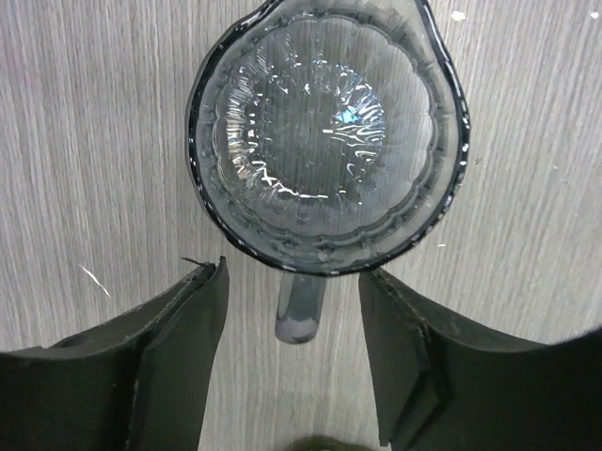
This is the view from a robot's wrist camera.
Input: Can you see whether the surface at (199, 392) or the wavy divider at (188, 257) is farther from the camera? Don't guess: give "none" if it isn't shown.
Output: none
